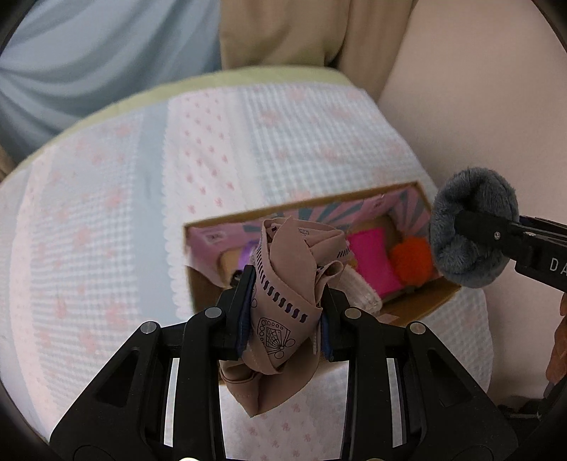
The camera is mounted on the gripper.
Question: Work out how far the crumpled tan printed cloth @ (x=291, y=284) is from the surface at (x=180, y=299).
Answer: 290 mm.

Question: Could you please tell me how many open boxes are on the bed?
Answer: There is one open box on the bed.

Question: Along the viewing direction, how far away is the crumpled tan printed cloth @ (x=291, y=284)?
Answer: 91 mm.

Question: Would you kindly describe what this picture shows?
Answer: A black gripper holds a crumpled brownish-pink item with dark printing over an open box of colourful items on a patterned bedspread, while another black gripper at the right holds something grey and fuzzy.

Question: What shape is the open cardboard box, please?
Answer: The open cardboard box is rectangular.

